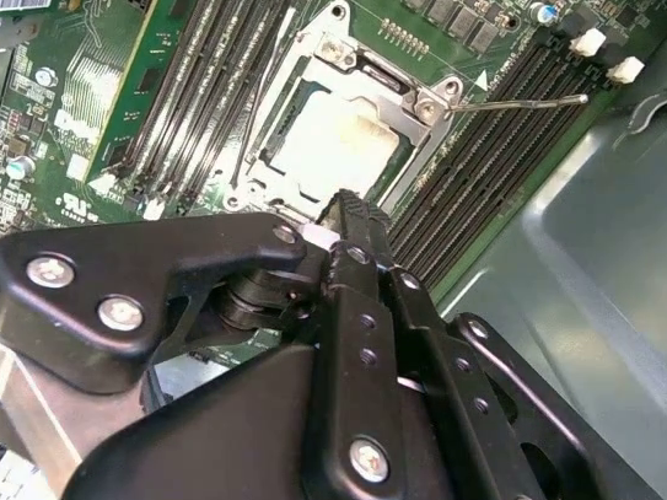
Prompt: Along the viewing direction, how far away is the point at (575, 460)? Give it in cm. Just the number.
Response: 9.2

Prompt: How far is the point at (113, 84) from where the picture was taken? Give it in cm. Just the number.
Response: 20.2

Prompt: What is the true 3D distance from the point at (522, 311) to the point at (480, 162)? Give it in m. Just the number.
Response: 0.067

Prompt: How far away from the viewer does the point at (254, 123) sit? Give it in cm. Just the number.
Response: 20.8

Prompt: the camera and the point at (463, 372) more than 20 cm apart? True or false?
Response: false

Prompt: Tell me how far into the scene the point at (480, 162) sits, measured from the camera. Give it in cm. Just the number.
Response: 21.9

